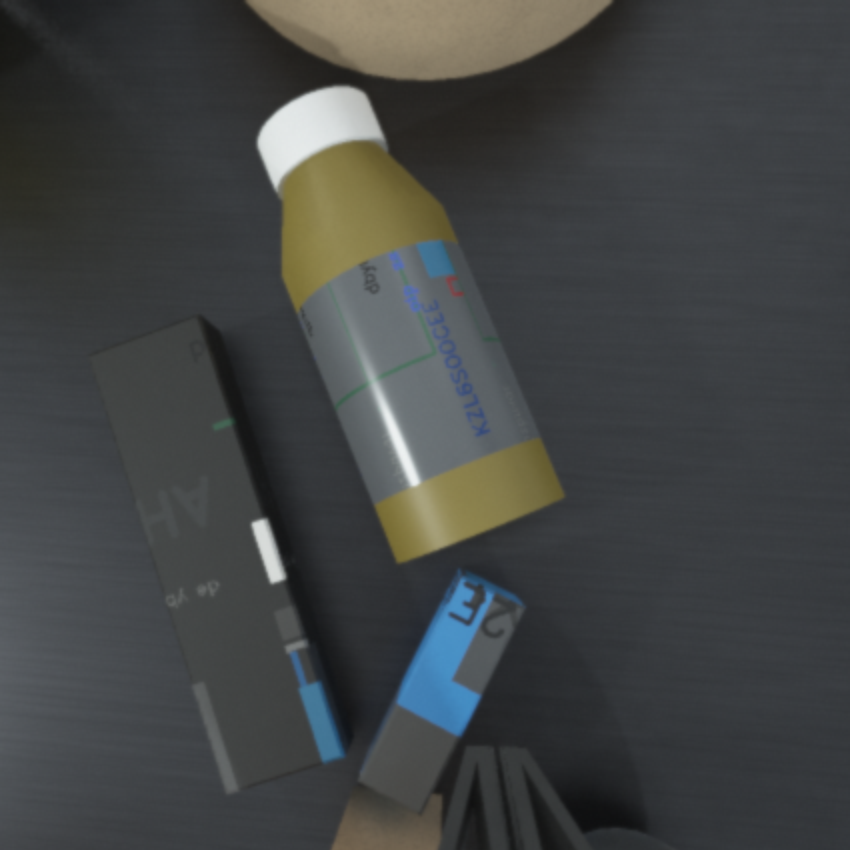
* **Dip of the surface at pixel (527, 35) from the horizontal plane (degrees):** 79
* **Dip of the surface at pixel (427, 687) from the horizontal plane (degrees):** 0
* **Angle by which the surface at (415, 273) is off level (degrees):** 21
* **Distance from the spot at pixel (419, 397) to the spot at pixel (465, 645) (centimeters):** 6
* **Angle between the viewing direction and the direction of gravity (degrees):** 7
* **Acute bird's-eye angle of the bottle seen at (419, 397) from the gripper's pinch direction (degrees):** 67
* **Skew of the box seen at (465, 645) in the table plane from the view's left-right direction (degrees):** 64
